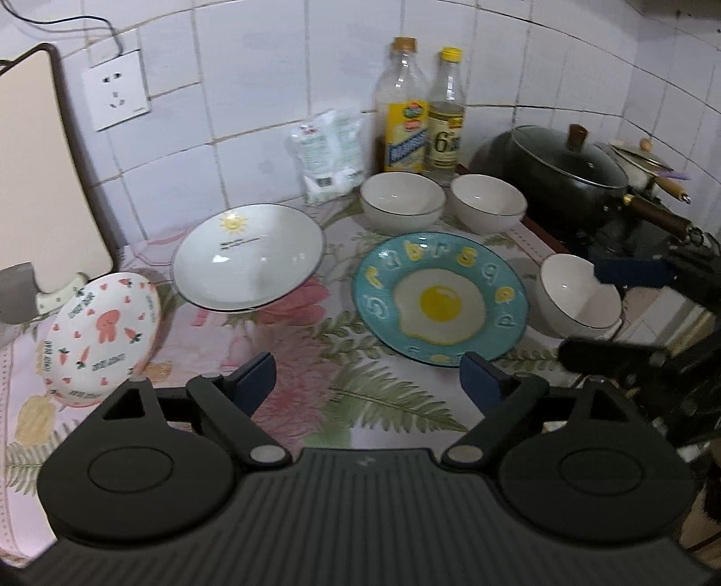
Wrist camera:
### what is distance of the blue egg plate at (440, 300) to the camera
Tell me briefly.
Close to 39.0 cm.

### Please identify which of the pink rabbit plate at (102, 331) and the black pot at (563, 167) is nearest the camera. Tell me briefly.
The closer one is the pink rabbit plate.

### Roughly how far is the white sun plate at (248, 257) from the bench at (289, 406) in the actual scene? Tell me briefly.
I get 22.6 cm.

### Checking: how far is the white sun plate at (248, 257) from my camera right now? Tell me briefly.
Its depth is about 44.4 cm.

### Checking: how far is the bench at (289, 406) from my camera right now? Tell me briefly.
About 30.1 cm.

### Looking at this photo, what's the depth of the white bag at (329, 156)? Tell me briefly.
I'd estimate 48.7 cm.

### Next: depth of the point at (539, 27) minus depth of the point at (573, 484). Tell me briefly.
By about 44.0 cm.

